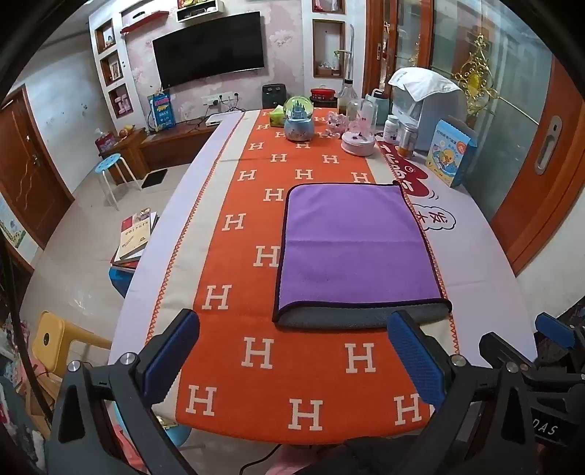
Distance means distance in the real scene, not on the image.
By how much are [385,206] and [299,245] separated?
0.23 metres

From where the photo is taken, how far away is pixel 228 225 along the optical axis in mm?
459

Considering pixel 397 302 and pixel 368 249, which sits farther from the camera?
pixel 368 249

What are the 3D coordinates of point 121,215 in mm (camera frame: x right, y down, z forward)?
(-1601, -310, 1671)

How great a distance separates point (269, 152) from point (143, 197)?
1798mm

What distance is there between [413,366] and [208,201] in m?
0.53

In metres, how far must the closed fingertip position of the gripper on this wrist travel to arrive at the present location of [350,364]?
0.22

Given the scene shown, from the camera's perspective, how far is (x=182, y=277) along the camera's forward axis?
38.3 centimetres

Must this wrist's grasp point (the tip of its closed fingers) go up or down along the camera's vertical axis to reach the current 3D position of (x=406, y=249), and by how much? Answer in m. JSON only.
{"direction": "up", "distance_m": 0.032}

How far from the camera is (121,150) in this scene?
1.70 m

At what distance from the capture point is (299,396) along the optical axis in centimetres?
25.8

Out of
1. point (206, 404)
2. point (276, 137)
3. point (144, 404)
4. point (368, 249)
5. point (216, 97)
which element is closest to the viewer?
point (144, 404)

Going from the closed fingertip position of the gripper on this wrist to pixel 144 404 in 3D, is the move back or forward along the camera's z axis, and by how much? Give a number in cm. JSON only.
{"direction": "back", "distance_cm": 8.6}

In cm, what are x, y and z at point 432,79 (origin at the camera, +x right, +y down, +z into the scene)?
(43.9, -52.3, 44.4)

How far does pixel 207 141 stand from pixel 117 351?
0.75 m

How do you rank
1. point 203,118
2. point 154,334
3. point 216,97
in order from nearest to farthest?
point 154,334 < point 216,97 < point 203,118

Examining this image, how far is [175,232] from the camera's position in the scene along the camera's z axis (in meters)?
0.46

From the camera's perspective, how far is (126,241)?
2.265 feet

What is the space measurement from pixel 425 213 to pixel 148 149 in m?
2.53

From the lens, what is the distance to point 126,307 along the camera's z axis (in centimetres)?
34.1

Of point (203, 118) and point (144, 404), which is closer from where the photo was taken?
point (144, 404)

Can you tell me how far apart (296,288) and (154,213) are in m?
0.73

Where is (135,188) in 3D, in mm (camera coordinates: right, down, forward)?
(-1648, -627, 1912)

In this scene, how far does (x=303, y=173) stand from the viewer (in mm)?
569

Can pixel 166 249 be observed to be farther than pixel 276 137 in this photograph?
No

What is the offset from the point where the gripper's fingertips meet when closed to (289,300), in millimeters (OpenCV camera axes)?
(-2, 48, 216)

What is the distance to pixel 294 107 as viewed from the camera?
61.4 cm
